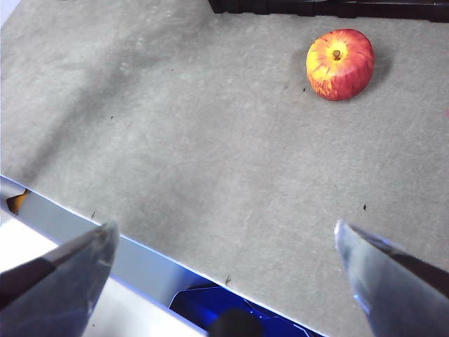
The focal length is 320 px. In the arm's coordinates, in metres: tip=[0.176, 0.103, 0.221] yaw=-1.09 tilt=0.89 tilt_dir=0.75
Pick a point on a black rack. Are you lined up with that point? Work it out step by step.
Black rack: at (424, 10)
Spot straight below the gripper: (295, 288)
Error right in the picture ≈ 0.181 m
Error up in the picture ≈ 0.296 m
Picture right, in the arm's axes = (cos(yaw), sin(yaw)) = (cos(-1.09), sin(-1.09)) = (0.462, -0.887)
Picture up, in the arm's axes = (-sin(yaw), cos(yaw)) = (0.887, 0.462)
Move = error right * picture right + error up * picture up = 0.181 * (0.462, -0.887) + 0.296 * (0.887, 0.462) = (0.346, -0.024) m
New position = tip + move = (0.176, 0.103) + (0.346, -0.024) = (0.522, 0.079) m
Length of the move = sqrt(0.346^2 + (-0.024)^2) = 0.347 m
Lined up (within 0.02 m)? 0.347 >= 0.02, so no
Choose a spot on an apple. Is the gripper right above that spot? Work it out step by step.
Apple: at (340, 56)
Spot straight below the gripper: (295, 288)
Error right in the picture ≈ 0.075 m
Error up in the picture ≈ 0.217 m
Picture right, in the arm's axes = (cos(yaw), sin(yaw)) = (cos(-1.09), sin(-1.09)) = (0.462, -0.887)
Picture up, in the arm's axes = (-sin(yaw), cos(yaw)) = (0.887, 0.462)
Move = error right * picture right + error up * picture up = 0.075 * (0.462, -0.887) + 0.217 * (0.887, 0.462) = (0.227, 0.034) m
New position = tip + move = (0.176, 0.103) + (0.227, 0.034) = (0.403, 0.137) m
Length of the move = sqrt(0.227^2 + 0.034^2) = 0.230 m
Lined up (within 0.02 m)? 0.230 >= 0.02, so no
